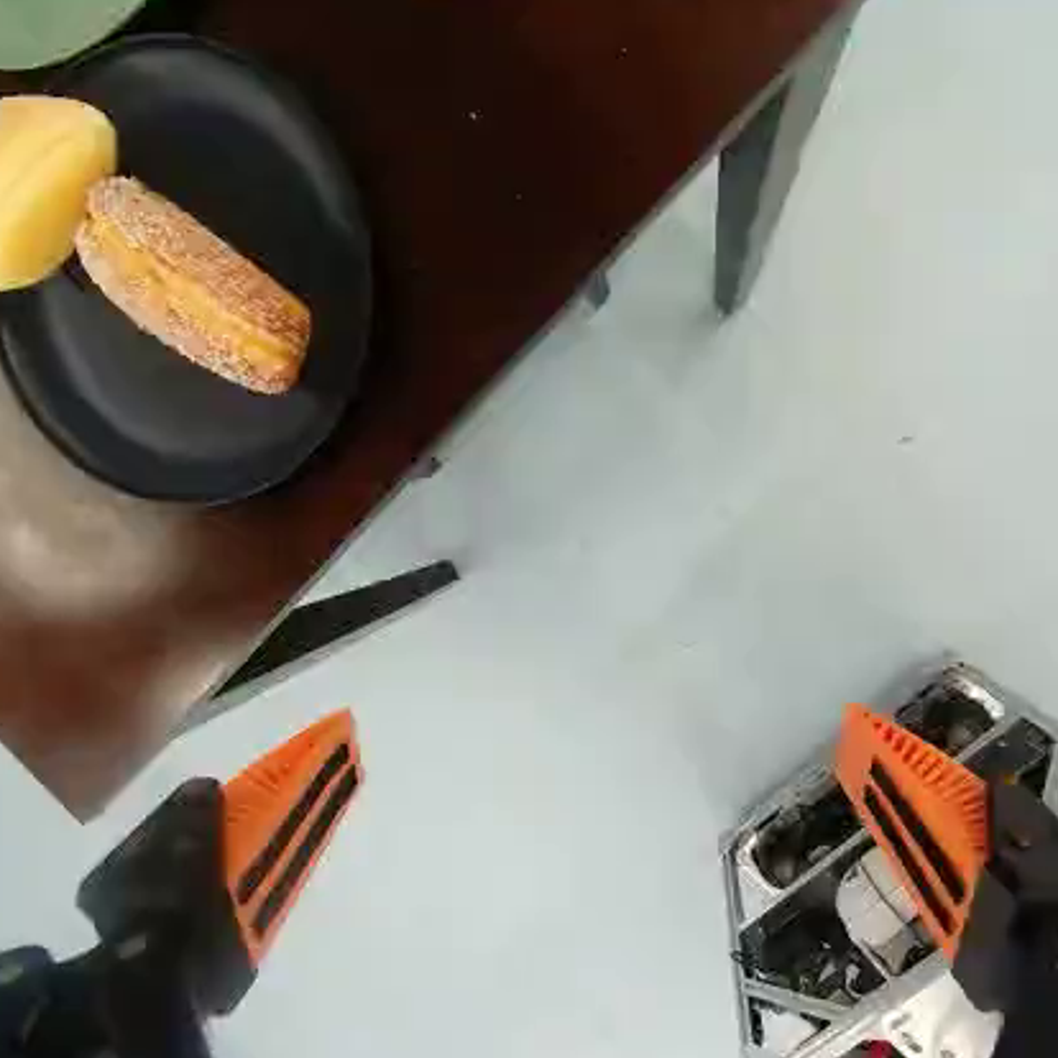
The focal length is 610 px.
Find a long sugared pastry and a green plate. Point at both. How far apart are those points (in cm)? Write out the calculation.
Long sugared pastry: pixel (195, 290), depth ≈ 31.0 cm
Green plate: pixel (11, 1), depth ≈ 33.5 cm
Difference across the image ≈ 24.0 cm
Depth difference = 33.5 − 31.0 = 2.5 cm
Straight-line distance = √(difference across the image² + depth difference²) = √(24.0² + 2.5²) = 24.1 cm
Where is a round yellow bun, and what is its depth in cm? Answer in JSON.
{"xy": [21, 187], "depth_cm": 31.4}
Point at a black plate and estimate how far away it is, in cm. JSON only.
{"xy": [315, 236], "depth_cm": 34.4}
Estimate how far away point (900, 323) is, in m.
0.99
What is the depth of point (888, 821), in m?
0.15
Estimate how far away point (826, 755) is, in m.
1.17
